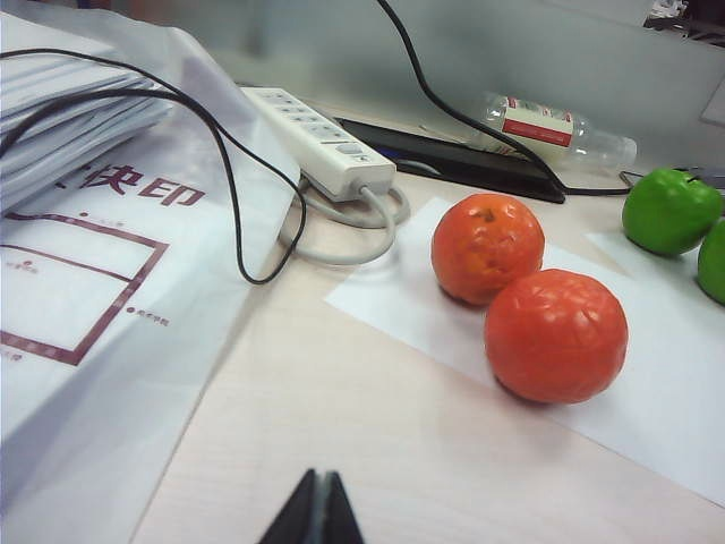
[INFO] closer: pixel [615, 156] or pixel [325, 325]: pixel [325, 325]
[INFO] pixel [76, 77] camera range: 33 centimeters
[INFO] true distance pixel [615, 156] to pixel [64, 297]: 61 centimeters
